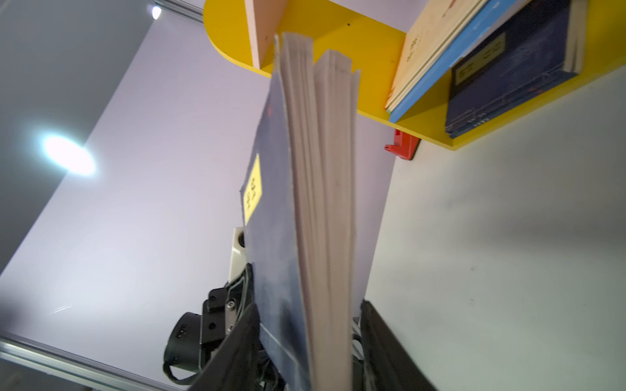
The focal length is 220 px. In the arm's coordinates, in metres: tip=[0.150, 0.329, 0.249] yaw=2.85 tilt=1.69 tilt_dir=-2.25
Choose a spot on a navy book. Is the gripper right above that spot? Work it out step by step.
Navy book: at (522, 61)
Spot straight below the gripper: right of the image
Error right in the image ≈ 0.279 m (as if seen from straight overhead; perspective puts the point's pixel left of the landing spot)
Error up in the image ≈ 0.213 m
Image right, in the arm's axes = (cos(yaw), sin(yaw)) = (cos(2.85), sin(2.85)) = (-0.958, 0.287)
Image up, in the arm's axes = (-sin(yaw), cos(yaw)) = (-0.287, -0.958)
Move = error right × image right + error up × image up = 0.279 × (-0.958, 0.287) + 0.213 × (-0.287, -0.958) = (-0.328, -0.124) m
Goal = tip + move = (0.150, 0.329) + (-0.328, -0.124) = (-0.178, 0.205) m
Length of the move = √((-0.328)² + (-0.124)²) = 0.351 m
Lined up (within 0.02 m)? 0.351 ≥ 0.02, so no
